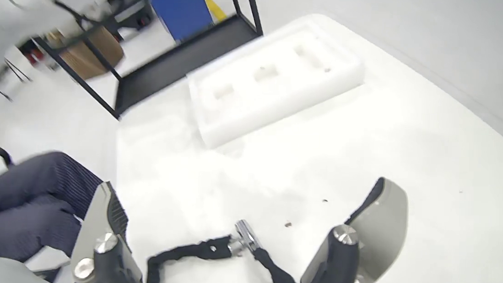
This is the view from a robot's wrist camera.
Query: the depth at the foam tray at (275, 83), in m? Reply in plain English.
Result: The estimated depth of the foam tray at (275, 83) from the camera is 0.402 metres.
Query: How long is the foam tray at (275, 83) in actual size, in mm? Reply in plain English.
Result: Measured end to end, the foam tray at (275, 83) is approximately 305 millimetres.
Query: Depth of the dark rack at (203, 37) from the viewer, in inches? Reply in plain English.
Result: From the lens, the dark rack at (203, 37) is about 42.5 inches away.
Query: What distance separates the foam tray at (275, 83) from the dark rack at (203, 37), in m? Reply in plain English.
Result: The distance of the foam tray at (275, 83) from the dark rack at (203, 37) is about 0.869 metres.
